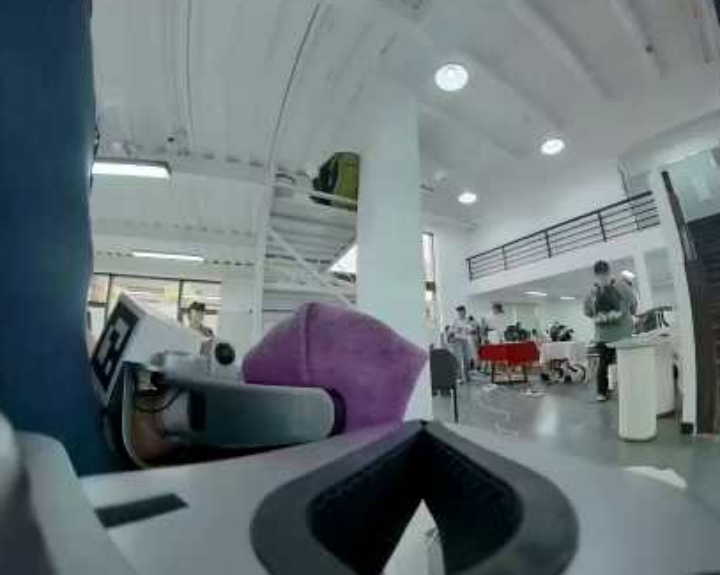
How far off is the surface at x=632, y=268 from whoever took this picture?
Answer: 400 centimetres
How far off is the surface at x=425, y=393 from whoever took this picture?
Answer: 108 centimetres
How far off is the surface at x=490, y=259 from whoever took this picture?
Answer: 739 centimetres
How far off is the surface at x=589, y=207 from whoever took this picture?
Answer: 469 centimetres
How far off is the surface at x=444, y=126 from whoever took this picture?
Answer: 524 centimetres
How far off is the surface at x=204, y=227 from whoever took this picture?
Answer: 391 centimetres
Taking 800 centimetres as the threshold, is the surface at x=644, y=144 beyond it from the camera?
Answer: No
